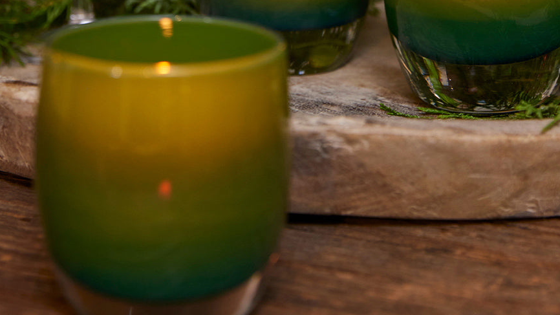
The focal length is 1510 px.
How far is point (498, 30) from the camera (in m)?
0.548
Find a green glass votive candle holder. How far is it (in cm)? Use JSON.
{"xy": [161, 170], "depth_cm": 43.6}
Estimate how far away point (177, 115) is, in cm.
43.4
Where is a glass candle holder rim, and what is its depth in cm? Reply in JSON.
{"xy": [169, 66], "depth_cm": 43.6}
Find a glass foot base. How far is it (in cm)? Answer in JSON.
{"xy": [163, 313], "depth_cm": 44.9}
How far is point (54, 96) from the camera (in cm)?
44.4
